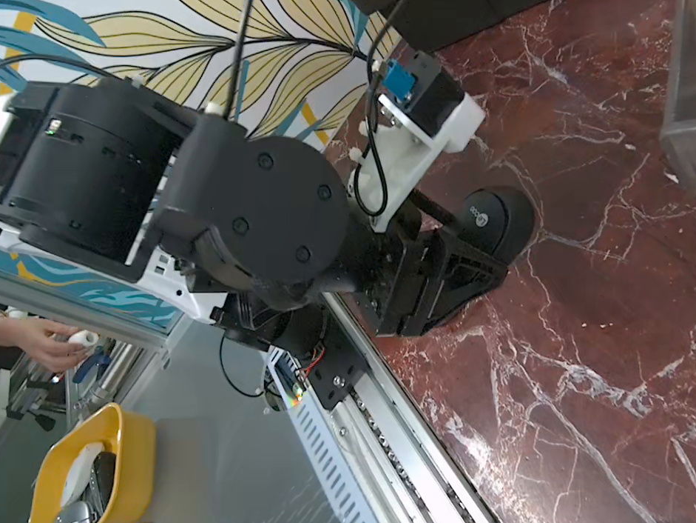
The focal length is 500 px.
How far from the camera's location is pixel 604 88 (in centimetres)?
47.3

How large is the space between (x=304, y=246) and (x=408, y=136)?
0.368ft

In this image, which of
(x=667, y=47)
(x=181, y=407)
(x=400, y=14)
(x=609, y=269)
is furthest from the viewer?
(x=181, y=407)

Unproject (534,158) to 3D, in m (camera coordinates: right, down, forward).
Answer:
(0.195, -0.100, 0.502)

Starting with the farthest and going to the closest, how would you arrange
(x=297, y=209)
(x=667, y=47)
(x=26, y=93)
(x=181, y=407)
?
(x=181, y=407), (x=667, y=47), (x=26, y=93), (x=297, y=209)

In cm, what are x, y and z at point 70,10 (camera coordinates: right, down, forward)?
(-33.2, -28.3, 64.2)

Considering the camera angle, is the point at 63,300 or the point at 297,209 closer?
the point at 297,209

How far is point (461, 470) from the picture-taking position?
17.40 inches

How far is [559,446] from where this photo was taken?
386 millimetres

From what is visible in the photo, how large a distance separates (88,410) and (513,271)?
782 mm

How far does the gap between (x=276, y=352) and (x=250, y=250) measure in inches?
19.42

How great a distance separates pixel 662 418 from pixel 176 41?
70.0 cm

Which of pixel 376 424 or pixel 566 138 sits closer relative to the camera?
pixel 566 138

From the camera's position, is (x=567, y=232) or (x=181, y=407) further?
(x=181, y=407)

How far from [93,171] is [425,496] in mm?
371

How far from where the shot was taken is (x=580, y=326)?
1.342ft

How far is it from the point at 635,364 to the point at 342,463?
310 mm

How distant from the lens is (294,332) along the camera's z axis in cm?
57.5

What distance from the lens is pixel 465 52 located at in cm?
63.8

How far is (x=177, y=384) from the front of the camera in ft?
2.70

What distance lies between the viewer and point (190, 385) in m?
0.79

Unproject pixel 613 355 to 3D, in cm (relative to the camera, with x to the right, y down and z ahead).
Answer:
(21.4, 7.1, 38.2)

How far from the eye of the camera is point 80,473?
799 millimetres
